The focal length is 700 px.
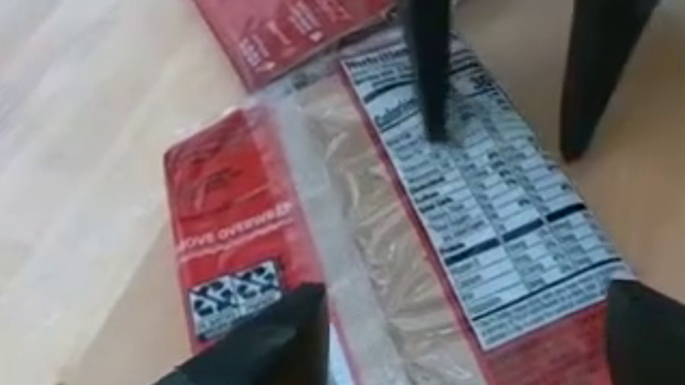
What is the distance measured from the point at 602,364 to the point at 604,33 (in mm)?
84

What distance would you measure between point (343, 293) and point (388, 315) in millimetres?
13

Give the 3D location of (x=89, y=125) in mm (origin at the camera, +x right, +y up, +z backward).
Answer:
(-95, 25, -274)

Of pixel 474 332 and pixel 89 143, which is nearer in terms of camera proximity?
pixel 474 332

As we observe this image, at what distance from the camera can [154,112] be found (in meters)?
0.27

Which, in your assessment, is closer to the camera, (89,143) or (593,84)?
(593,84)

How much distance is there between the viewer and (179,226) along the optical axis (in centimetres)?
20.1

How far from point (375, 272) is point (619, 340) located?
77mm

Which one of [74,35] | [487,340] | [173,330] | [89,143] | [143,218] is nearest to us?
[487,340]

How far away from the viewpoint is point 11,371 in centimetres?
20.9

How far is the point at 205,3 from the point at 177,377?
8.52 inches

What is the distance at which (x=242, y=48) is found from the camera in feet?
0.80

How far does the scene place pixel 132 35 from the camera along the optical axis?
0.30 metres

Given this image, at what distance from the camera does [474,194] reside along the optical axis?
17.2 centimetres

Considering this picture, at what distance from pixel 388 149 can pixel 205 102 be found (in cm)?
9.5

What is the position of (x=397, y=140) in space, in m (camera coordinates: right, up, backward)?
(0.015, 0.014, -0.189)

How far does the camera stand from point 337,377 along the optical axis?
15.4cm

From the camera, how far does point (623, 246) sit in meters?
0.17

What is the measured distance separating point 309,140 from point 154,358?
7.3cm

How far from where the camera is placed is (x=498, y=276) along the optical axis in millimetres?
156

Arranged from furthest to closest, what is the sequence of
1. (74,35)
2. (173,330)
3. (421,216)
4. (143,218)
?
1. (74,35)
2. (143,218)
3. (173,330)
4. (421,216)

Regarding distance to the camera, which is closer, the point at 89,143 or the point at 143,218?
the point at 143,218

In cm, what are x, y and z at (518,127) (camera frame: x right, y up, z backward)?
(4.6, 1.7, -18.0)
